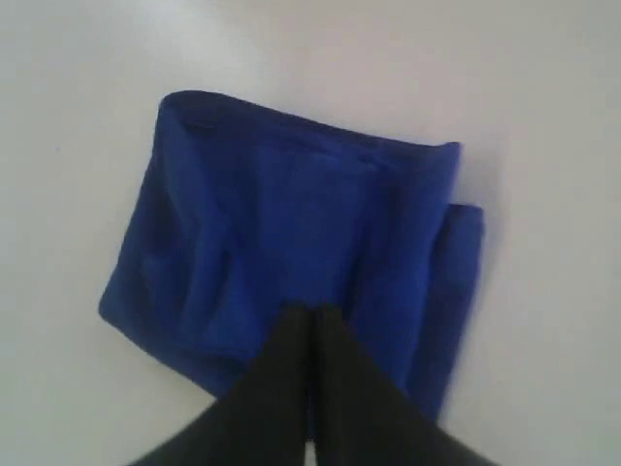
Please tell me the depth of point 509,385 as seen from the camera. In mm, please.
217 mm
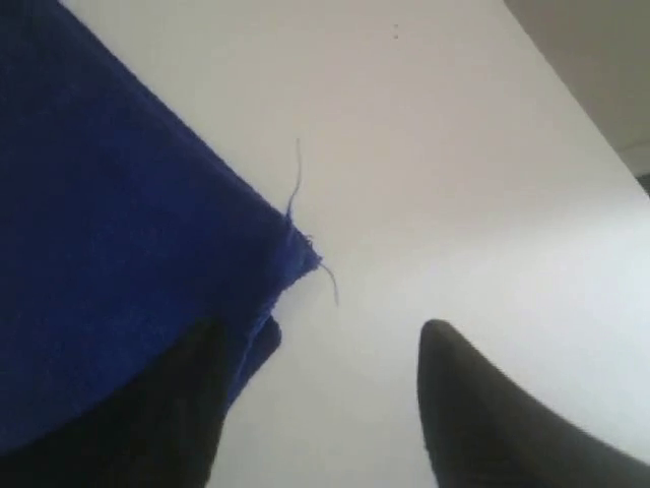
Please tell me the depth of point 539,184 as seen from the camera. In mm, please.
297 mm
